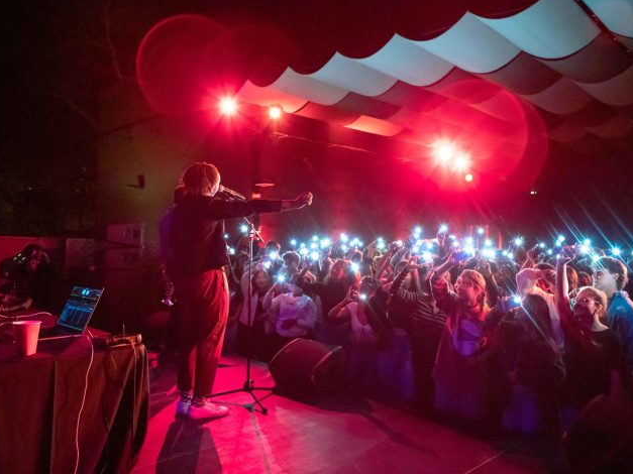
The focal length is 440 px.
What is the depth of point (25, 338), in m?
1.89
